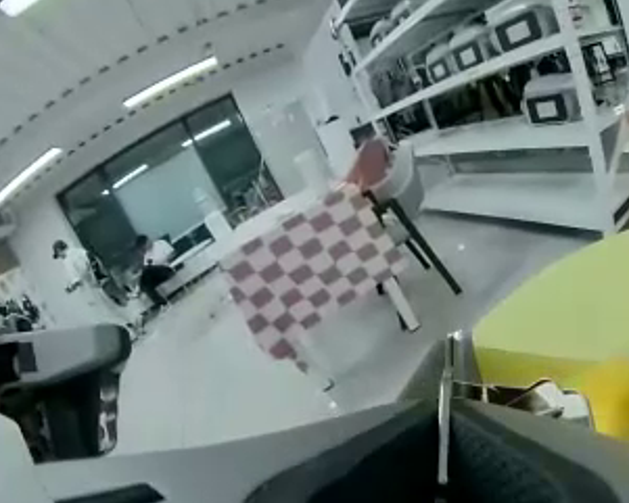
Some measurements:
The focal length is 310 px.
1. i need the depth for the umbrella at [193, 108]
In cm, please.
I don't see the umbrella anywhere in the frame.
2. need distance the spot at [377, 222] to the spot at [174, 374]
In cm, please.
245 centimeters
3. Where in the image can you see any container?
[627, 393]
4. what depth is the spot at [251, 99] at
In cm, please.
519 centimeters
